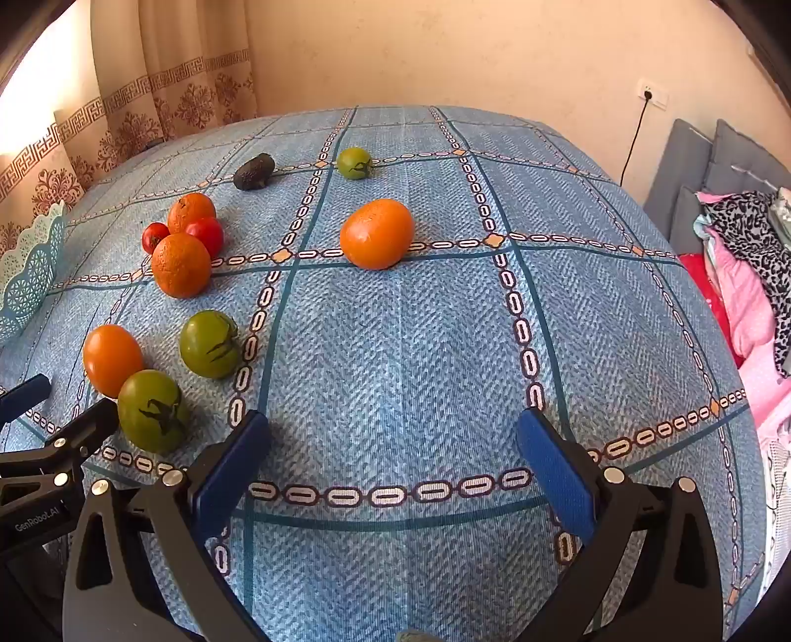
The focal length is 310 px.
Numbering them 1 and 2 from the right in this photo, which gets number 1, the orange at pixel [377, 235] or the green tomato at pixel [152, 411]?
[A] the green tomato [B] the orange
B
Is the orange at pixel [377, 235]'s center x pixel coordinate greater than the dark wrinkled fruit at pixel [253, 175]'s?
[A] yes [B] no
A
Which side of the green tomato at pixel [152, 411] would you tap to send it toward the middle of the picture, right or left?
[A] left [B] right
A
